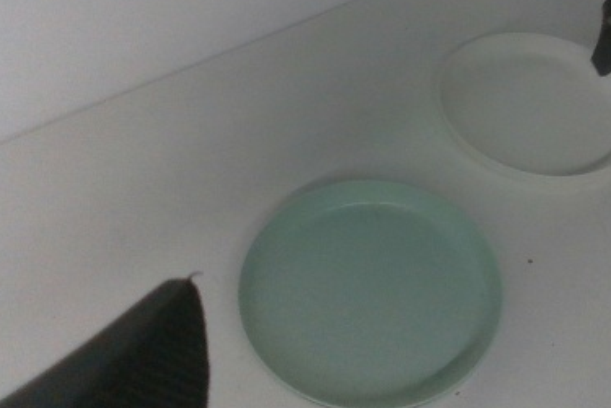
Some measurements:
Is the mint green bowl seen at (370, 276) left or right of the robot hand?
left
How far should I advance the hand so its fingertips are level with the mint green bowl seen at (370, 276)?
376 millimetres
